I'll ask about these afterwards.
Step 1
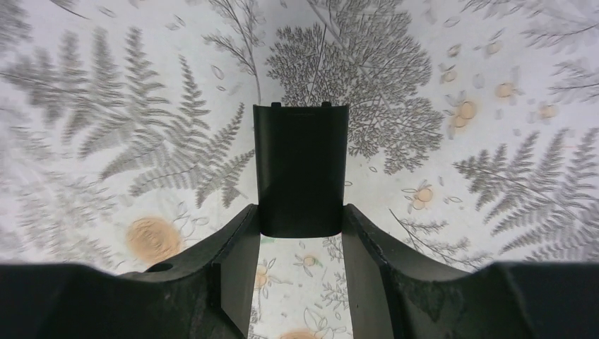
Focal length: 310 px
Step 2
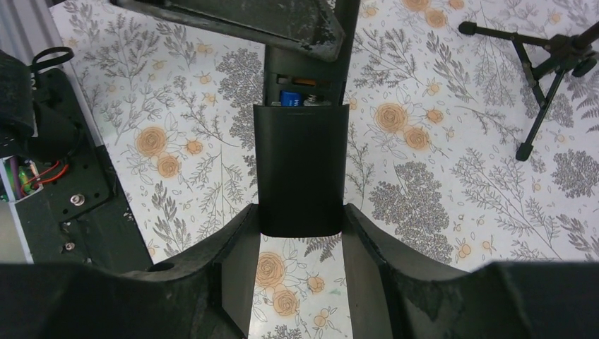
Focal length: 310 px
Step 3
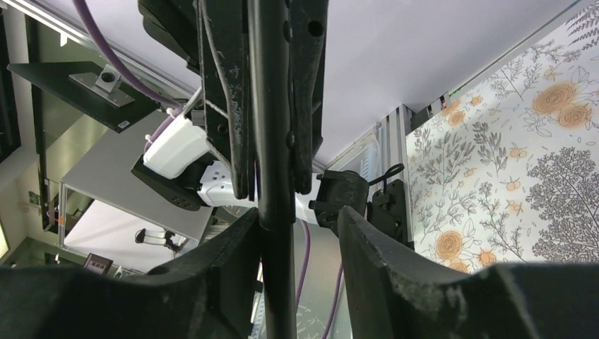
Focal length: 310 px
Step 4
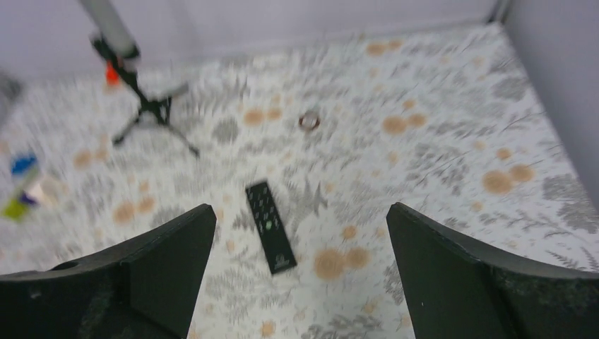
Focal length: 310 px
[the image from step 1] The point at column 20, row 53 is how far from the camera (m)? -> 0.176
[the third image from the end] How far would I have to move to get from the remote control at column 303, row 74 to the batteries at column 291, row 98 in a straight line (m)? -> 0.012
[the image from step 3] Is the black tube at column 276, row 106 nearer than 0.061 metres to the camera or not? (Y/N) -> N
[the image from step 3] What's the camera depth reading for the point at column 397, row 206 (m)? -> 0.506
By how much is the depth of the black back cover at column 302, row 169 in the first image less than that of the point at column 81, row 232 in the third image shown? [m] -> 2.695
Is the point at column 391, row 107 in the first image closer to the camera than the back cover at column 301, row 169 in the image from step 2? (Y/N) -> N
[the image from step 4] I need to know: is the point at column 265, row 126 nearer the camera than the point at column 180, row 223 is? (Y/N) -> N
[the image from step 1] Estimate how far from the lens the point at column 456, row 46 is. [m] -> 0.175
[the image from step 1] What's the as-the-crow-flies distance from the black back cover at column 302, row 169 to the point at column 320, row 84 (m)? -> 0.074
